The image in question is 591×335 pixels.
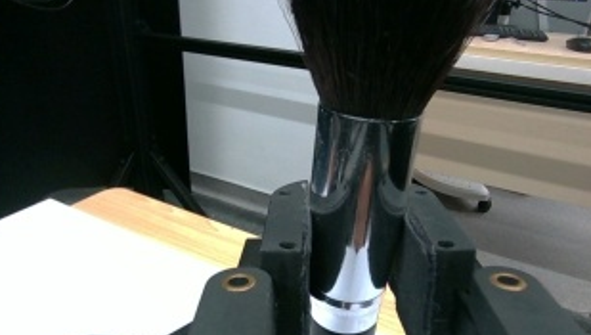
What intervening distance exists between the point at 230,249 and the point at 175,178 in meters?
1.263

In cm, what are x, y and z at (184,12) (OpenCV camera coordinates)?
(-40.9, -57.3, 159.3)

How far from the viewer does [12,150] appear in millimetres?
1326

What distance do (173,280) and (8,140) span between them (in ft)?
3.869

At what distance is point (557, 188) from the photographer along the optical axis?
3.976 feet

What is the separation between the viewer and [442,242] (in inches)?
2.99

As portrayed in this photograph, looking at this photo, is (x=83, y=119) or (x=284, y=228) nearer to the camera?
(x=284, y=228)

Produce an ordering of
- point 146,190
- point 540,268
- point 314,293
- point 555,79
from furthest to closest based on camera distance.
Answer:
point 146,190
point 540,268
point 555,79
point 314,293

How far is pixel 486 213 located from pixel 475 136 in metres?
0.644

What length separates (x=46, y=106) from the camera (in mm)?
1377

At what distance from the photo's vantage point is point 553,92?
848 millimetres

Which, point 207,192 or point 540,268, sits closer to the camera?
point 540,268

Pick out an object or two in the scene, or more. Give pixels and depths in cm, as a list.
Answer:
- chrome ferrule (360, 200): 8.1 cm

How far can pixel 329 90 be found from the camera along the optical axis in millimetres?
77

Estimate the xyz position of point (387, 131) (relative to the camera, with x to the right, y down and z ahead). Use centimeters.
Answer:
(1.7, -0.7, 7.6)

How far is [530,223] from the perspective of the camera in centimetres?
171.2

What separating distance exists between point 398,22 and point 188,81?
1800mm

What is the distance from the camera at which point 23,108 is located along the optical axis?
1325 millimetres
